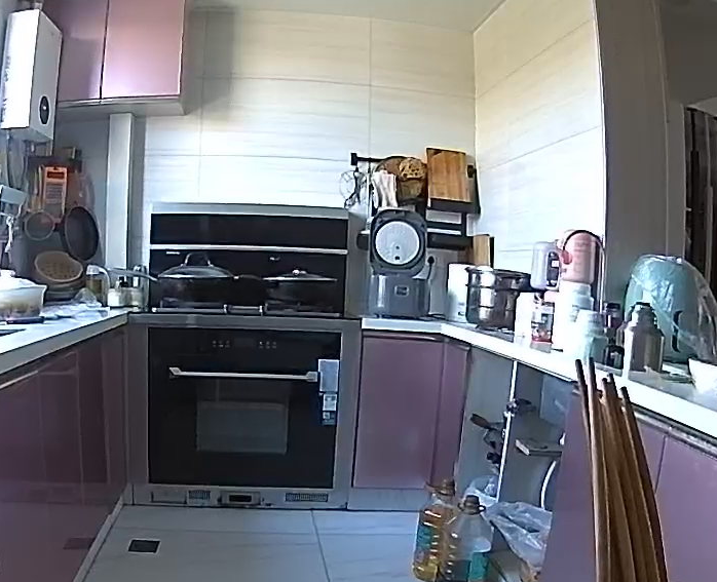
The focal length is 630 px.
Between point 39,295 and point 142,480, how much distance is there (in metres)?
0.928

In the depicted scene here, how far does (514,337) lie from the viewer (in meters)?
2.116

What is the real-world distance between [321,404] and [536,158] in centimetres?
133.1

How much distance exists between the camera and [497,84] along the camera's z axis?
2.838 metres

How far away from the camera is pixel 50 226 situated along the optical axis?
8.567 feet

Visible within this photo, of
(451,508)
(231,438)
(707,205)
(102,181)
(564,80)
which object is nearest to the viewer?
(451,508)

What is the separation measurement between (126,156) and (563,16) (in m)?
1.998

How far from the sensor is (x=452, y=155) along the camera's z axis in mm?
3109

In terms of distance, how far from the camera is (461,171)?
3.105 meters

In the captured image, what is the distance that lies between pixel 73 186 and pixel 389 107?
61.62 inches

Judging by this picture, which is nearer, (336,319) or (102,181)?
(336,319)

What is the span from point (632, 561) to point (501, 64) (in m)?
2.852

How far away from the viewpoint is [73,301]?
8.472 feet

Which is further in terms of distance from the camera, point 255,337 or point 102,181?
point 102,181

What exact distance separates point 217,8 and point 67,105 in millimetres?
899

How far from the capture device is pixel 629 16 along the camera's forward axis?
76.28 inches

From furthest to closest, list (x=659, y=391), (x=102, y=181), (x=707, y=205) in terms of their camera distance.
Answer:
(x=707, y=205), (x=102, y=181), (x=659, y=391)

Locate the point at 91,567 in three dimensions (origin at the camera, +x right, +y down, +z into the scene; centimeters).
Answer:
(-87.1, 88.7, 179.0)

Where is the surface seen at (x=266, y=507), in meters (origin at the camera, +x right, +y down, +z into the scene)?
(-0.373, 0.889, 2.474)

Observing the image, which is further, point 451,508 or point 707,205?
point 707,205

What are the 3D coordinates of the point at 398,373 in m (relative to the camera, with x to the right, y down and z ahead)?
(0.160, 0.326, 2.529)

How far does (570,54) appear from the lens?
2117 millimetres

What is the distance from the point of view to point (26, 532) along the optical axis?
1170 mm
